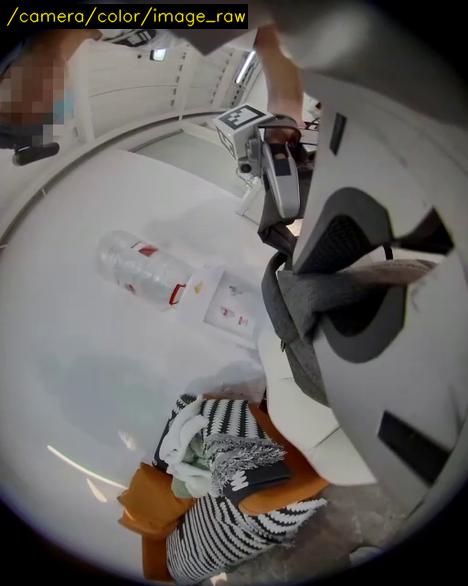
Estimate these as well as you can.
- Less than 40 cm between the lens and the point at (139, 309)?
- nope
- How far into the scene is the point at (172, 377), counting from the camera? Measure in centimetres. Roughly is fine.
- 66 cm
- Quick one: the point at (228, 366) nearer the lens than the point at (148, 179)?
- yep
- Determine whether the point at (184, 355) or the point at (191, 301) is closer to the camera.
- the point at (191, 301)
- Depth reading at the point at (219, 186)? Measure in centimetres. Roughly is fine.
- 124 cm
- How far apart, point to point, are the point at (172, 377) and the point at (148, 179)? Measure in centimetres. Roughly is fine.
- 155 cm
